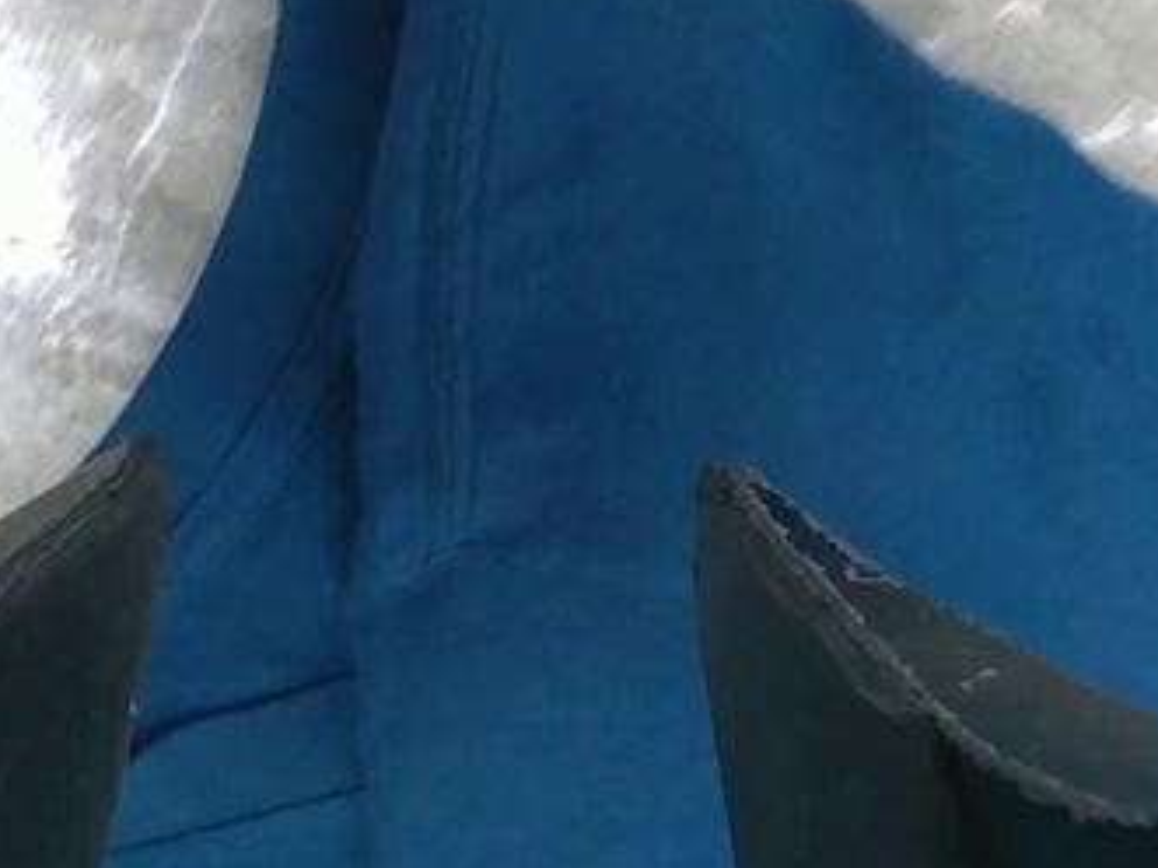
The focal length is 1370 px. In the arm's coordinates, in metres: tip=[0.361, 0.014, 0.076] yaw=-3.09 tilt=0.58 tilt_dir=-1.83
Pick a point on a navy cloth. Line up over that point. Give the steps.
Navy cloth: at (606, 215)
Spot straight below the gripper: (368, 318)
Error right in the picture ≈ 0.036 m
Error up in the picture ≈ 0.014 m
Picture right, in the arm's axes = (cos(yaw), sin(yaw)) = (cos(-3.09), sin(-3.09)) = (-0.999, -0.052)
Picture up, in the arm's axes = (-sin(yaw), cos(yaw)) = (0.052, -0.999)
Move = error right × picture right + error up × picture up = 0.036 × (-0.999, -0.052) + 0.014 × (0.052, -0.999) = (-0.035, -0.016) m
New position = tip + move = (0.361, 0.014) + (-0.035, -0.016) = (0.326, -0.002) m
Length of the move = √((-0.035)² + (-0.016)²) = 0.038 m
Lined up to begin with (within 0.02 m)? 0.038 ≥ 0.02, so no
